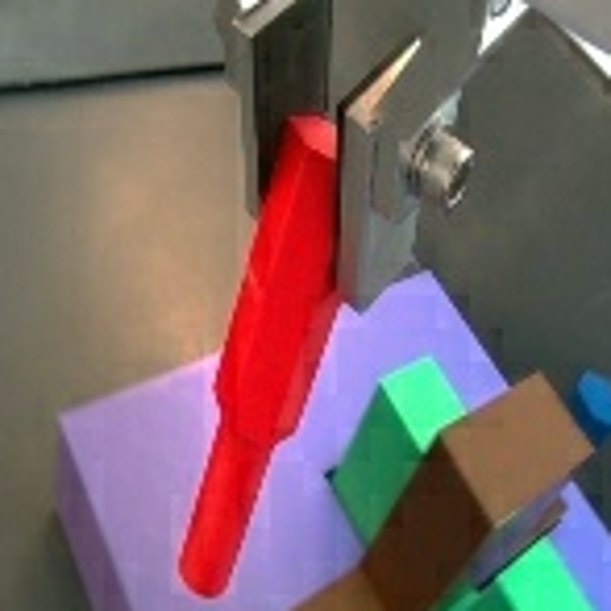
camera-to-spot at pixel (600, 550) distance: 0.324 metres
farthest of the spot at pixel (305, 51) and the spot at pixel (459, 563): The spot at pixel (459, 563)
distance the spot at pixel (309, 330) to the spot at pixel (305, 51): 0.046 metres
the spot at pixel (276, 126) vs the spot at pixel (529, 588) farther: The spot at pixel (529, 588)
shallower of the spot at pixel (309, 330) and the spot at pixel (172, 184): The spot at pixel (309, 330)
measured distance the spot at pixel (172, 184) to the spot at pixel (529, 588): 0.308 metres
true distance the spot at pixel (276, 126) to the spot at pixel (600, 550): 0.268 metres
